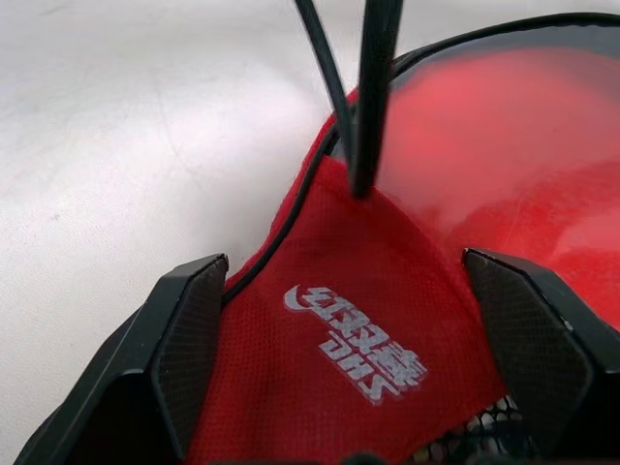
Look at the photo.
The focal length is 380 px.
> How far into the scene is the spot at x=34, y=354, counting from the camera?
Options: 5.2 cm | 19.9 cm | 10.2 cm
10.2 cm
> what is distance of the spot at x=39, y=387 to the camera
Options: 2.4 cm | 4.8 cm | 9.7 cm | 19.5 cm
9.7 cm
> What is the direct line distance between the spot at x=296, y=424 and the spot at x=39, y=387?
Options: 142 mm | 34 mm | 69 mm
69 mm
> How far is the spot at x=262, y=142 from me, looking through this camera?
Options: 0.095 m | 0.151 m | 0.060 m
0.151 m
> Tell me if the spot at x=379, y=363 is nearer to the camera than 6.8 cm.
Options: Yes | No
No
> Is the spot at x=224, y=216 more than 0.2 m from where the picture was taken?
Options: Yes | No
No
